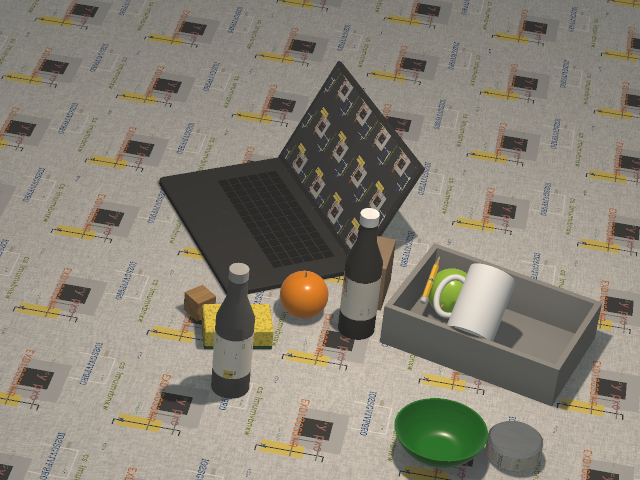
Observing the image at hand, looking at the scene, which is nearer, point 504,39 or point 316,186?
point 316,186

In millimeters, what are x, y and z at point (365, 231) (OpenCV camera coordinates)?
(71, -13, 3248)

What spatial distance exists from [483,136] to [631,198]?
0.310 meters

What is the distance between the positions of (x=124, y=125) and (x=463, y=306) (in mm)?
844

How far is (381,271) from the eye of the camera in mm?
3299

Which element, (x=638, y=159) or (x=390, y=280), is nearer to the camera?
(x=390, y=280)

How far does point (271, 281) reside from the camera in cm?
344.2

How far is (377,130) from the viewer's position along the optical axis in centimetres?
353.1

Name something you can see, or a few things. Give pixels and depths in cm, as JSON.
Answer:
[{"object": "block", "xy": [197, 301], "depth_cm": 334.2}, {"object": "bottle", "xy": [361, 280], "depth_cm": 328.5}]

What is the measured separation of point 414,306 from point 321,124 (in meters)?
0.416

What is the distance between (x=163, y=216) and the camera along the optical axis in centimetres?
358.4

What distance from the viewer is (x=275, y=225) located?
3.568 m

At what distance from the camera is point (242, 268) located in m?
3.102

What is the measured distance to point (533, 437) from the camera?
10.326 feet

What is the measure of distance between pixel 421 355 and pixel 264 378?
262mm

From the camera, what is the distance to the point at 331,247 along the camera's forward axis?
353.3cm

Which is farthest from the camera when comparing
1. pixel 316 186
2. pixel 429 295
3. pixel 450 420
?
pixel 316 186

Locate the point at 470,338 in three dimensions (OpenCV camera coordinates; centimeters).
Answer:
(23.7, 15.5, 326.7)
